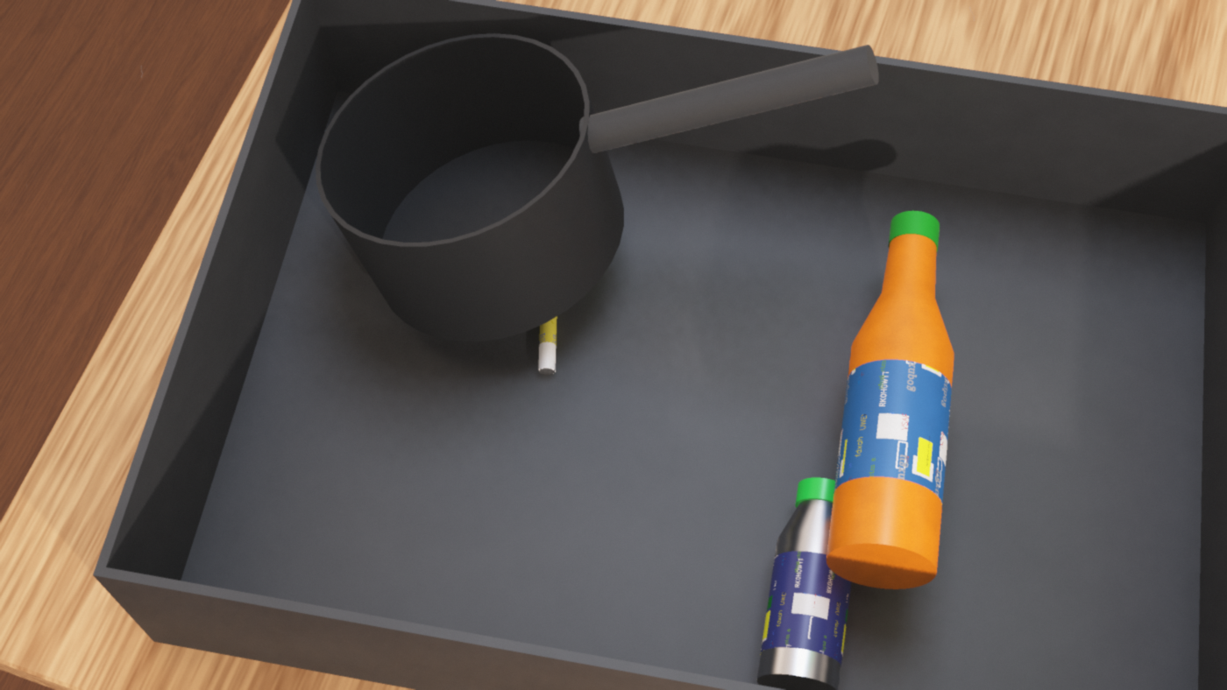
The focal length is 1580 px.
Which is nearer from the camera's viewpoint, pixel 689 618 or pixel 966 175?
pixel 689 618

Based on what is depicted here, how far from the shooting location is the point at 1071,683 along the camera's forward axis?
0.90 meters

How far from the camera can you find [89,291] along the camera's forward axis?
1981mm

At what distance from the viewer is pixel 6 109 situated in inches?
82.91

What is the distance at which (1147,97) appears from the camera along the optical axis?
0.94 metres

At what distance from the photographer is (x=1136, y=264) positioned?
40.40 inches

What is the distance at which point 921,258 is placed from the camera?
0.95 m

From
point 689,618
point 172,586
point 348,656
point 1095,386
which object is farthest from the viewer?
point 1095,386

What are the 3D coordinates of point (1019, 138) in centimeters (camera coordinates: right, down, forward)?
(25.6, -13.0, 99.6)

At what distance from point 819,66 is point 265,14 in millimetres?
1479

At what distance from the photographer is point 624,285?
1.02 metres

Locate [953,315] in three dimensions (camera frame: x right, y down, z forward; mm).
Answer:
(217, -19, 1009)

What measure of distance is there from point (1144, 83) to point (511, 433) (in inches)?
19.89

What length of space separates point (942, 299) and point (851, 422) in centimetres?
16.0

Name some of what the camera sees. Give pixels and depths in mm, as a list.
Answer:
- battery (548, 348): 988 mm

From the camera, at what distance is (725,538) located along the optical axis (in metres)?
0.94

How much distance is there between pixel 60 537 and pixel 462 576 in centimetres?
24.3

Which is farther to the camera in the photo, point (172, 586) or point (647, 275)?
point (647, 275)
